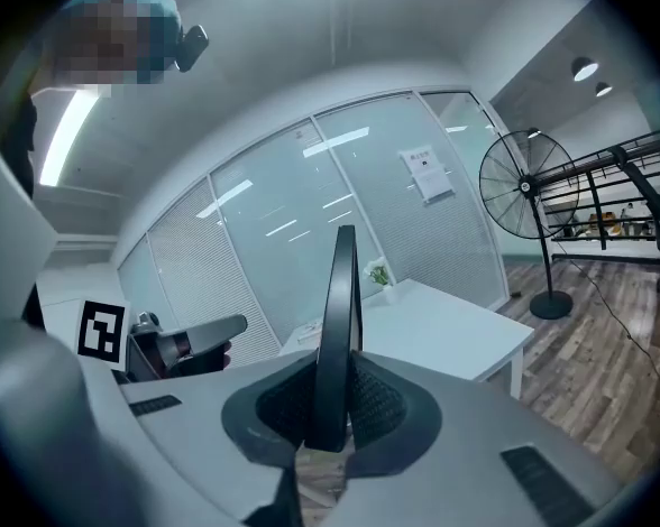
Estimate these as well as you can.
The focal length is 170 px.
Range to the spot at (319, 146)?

Around 4.2 feet

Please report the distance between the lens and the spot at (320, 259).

Around 4.3 feet

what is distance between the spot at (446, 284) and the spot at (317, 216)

Around 4.0 feet

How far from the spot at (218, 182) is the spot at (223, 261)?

Around 2.5 feet

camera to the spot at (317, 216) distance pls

Around 4.3 feet

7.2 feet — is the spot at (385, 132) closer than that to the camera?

Yes

